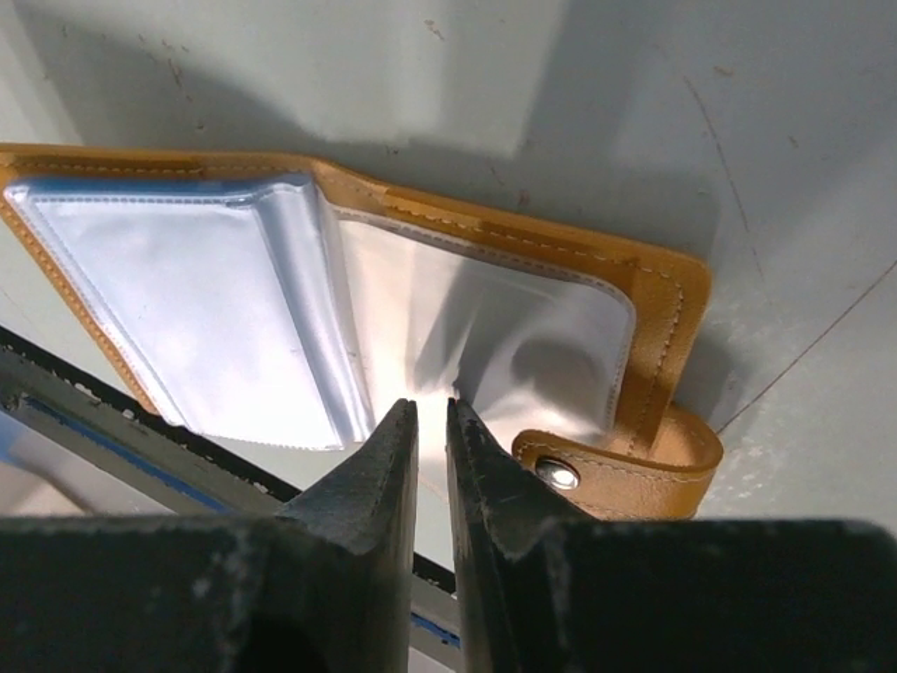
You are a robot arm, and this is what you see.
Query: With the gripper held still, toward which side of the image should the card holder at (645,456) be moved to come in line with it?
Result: left
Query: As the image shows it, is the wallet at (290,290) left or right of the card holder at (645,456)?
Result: left
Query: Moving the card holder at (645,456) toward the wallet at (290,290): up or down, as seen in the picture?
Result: up
